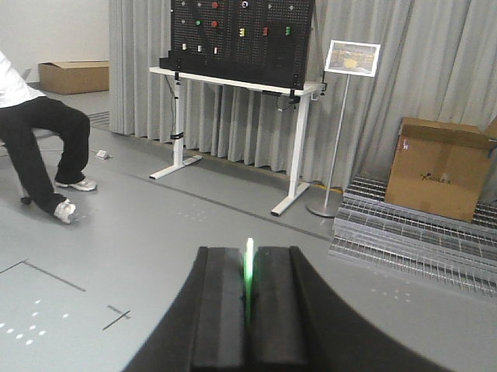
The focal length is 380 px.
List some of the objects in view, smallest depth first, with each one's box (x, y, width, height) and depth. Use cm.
metal grate platform: [330, 177, 167, 121], 206.5 cm
brown cardboard box: [385, 118, 112, 104], 220.2 cm
black pegboard: [160, 0, 154, 89], 230.1 cm
chair: [0, 129, 55, 76], 243.0 cm
gray curtain: [109, 0, 388, 188], 258.0 cm
metal sign stand: [306, 74, 45, 144], 269.1 cm
white power adapter: [95, 150, 15, 10], 331.4 cm

